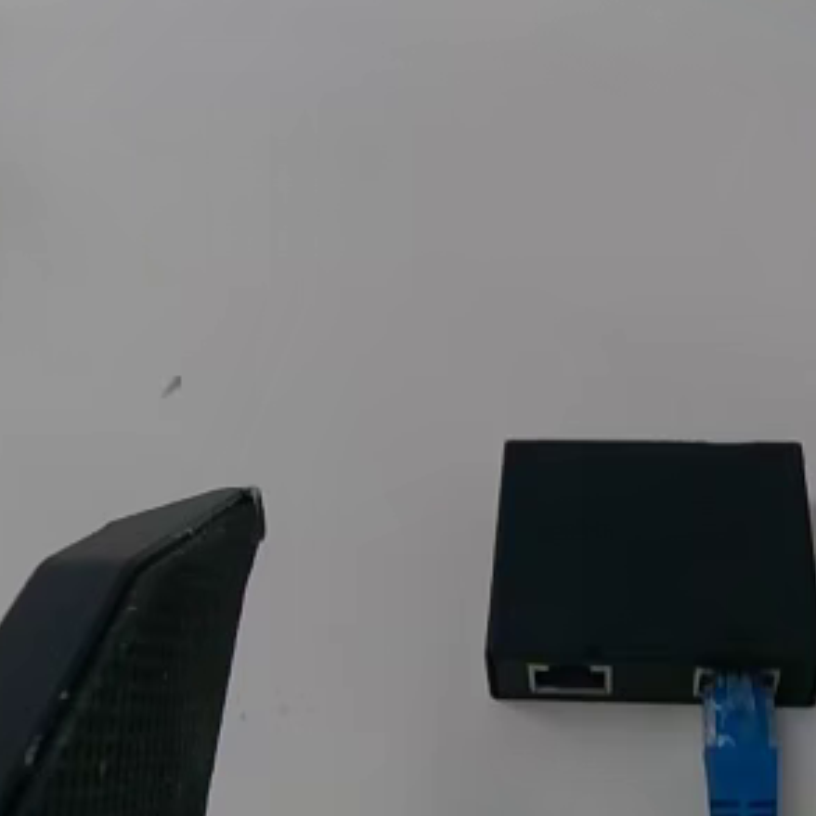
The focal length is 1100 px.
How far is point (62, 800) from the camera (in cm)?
6.2
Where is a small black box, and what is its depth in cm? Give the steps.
Location: (653, 561)
Edges: (495, 571), (815, 575)
Size in pixels = √((815 − 495)² + (575 − 571)²) = 320 px
Real size ≈ 5.1 cm
Distance from the camera = focal length × real size / size in pixels = 1100 × 5.1 / 320 = 17.5 cm
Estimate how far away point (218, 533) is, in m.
0.09
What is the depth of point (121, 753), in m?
0.07
